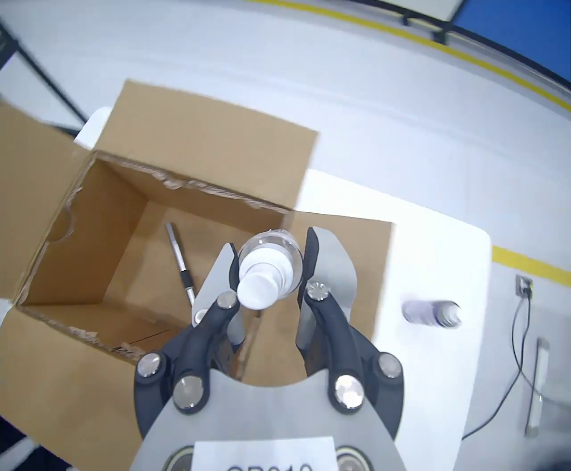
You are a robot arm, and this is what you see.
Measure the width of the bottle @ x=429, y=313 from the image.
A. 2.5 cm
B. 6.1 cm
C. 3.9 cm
C
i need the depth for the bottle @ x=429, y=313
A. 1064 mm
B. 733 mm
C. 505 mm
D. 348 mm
D
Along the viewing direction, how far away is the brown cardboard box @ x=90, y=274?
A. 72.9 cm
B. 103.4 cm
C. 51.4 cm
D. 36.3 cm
D
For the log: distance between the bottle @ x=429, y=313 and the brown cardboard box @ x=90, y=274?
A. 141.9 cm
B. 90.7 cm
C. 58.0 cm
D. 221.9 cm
C
